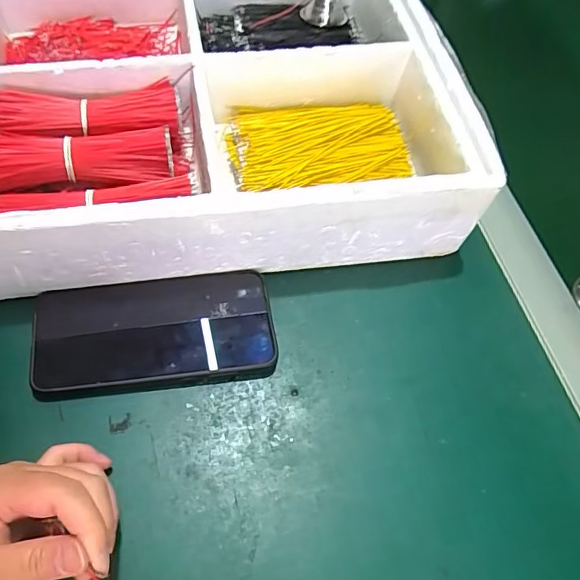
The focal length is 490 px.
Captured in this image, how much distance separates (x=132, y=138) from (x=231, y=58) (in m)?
0.11

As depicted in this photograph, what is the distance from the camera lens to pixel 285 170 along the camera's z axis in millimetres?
380

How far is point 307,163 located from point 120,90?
15.7 cm

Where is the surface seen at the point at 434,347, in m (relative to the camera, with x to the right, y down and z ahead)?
(0.103, 0.043, 0.366)

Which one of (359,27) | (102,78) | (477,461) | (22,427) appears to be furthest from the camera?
(359,27)

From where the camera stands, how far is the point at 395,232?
1.191 ft

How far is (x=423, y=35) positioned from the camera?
0.42 meters

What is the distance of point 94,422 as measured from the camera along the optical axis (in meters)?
0.30

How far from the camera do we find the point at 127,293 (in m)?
0.35

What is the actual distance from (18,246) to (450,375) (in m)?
0.30

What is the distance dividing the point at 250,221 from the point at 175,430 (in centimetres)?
14.5

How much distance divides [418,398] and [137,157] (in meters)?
0.26

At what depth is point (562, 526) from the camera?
30.4cm

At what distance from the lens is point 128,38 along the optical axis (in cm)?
47.0

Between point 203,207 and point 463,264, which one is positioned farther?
point 463,264

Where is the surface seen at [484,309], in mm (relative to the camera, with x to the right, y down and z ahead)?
(146, 17, 389)

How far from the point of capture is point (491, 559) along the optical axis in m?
0.29

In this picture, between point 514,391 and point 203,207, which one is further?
point 514,391

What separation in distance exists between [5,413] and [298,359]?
7.80 inches

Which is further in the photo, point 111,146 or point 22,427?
point 111,146

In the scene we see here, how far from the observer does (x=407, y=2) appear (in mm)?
441

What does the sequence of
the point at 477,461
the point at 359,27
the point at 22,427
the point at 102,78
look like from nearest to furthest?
the point at 22,427 < the point at 477,461 < the point at 102,78 < the point at 359,27

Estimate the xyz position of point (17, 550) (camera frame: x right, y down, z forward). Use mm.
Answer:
(-127, 121, 205)
